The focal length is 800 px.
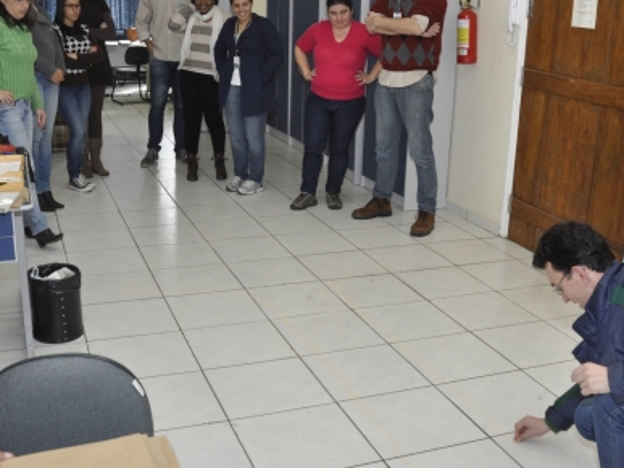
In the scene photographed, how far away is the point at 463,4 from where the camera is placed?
5374mm

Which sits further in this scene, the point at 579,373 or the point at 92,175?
the point at 92,175

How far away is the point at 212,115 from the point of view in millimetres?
6504

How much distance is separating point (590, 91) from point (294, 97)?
3922 millimetres

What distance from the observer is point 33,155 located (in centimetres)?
515

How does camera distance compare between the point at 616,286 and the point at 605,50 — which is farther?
the point at 605,50

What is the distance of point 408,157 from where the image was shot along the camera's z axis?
227 inches

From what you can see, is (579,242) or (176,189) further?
(176,189)

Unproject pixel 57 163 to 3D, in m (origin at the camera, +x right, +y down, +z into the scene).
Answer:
(-2.22, -0.61, 7.13)

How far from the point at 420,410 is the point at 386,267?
1653mm

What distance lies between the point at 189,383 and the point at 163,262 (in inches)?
59.2

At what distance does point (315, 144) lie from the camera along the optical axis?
5.79m

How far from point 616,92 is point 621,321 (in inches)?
96.2

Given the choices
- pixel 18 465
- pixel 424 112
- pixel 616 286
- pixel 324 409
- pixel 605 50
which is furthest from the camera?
pixel 424 112

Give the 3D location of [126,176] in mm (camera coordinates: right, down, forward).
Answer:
(-1505, -465, 6628)

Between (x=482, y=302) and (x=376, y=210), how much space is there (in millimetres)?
1598

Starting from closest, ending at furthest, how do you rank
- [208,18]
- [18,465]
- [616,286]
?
[18,465] → [616,286] → [208,18]

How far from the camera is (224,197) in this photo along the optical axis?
240 inches

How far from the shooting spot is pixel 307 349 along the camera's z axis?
12.0 ft

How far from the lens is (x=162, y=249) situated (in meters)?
4.93

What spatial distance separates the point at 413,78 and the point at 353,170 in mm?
1618

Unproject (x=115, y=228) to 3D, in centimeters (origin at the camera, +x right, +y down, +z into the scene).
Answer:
(-128, -4, 530)

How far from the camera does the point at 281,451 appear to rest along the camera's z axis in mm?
2863
